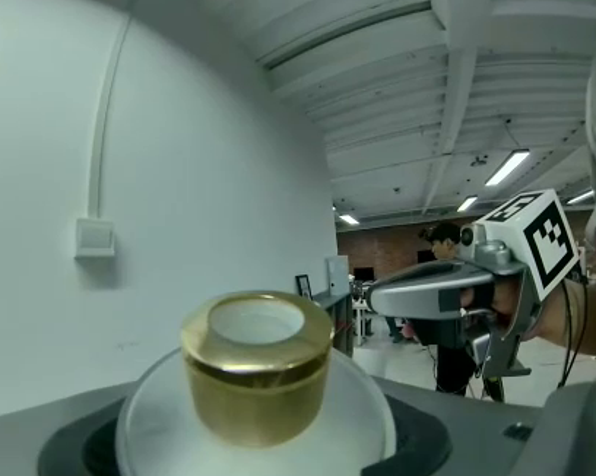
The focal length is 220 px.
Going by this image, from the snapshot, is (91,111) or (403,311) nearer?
(403,311)

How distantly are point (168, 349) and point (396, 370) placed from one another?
327.1 cm

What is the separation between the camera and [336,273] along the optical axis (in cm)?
177.2

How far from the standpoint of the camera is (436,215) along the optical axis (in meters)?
5.58

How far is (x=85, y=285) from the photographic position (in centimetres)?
33.2

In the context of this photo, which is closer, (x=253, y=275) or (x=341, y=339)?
(x=253, y=275)

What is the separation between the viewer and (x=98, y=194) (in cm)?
39.0

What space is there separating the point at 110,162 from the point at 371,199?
469.7 centimetres

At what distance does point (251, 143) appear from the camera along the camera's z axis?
3.404 feet

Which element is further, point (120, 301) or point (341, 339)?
point (341, 339)

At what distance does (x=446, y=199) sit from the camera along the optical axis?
4849 mm

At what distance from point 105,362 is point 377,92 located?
2.33 meters

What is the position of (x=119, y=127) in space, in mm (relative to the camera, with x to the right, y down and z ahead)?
(-456, -320, 453)

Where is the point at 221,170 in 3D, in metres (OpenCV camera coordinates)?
(-0.286, -0.270, 0.812)

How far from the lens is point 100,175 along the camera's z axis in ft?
1.31

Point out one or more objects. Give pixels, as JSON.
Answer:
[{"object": "bottle", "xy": [254, 465]}, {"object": "gold cap", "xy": [257, 367]}]

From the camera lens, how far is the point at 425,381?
7.708ft

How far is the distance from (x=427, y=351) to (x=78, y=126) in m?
4.53
